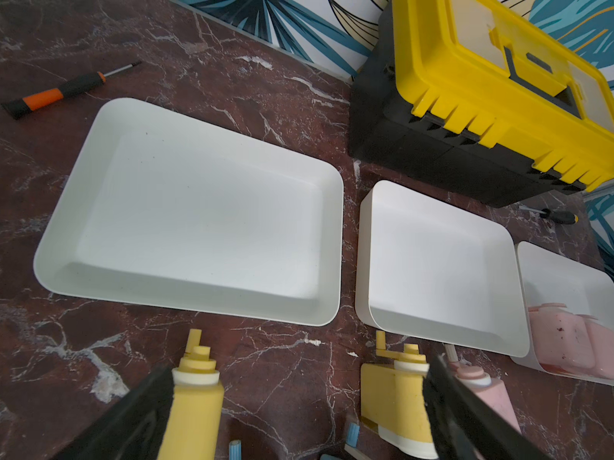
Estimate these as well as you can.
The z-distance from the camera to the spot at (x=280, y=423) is 26.3 centimetres.
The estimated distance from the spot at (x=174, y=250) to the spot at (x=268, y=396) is 17.3 centimetres.
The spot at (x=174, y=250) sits 26.8 centimetres from the camera.
